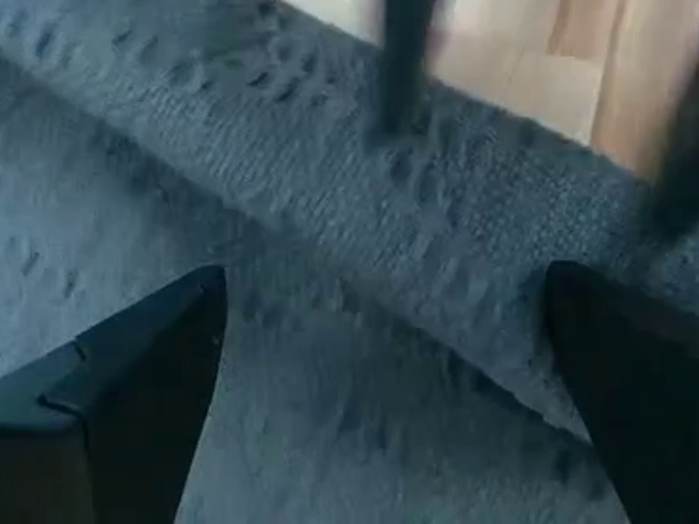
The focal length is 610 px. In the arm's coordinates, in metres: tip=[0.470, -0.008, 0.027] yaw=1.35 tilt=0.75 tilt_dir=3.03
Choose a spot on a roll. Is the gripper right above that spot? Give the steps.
Roll: pixel (485, 176)
Spot straight below the gripper: (395, 297)
Offset right in the image ≈ 0.016 m
Offset up in the image ≈ 0.019 m
Image right, in the arm's axes = (cos(yaw), sin(yaw)) = (cos(1.35), sin(1.35)) = (0.219, 0.976)
Image up, in the arm's axes = (-sin(yaw), cos(yaw)) = (-0.976, 0.219)
Move = offset right · image right + offset up · image up = 0.016 · (0.219, 0.976) + 0.019 · (-0.976, 0.219) = (-0.015, 0.020) m
Target = tip + move = (0.470, -0.008) + (-0.015, 0.020) = (0.455, 0.012) m
Length of the move = √((-0.015)² + 0.020²) = 0.025 m
Lined up (within 0.02 m)? 0.025 ≥ 0.02, so no
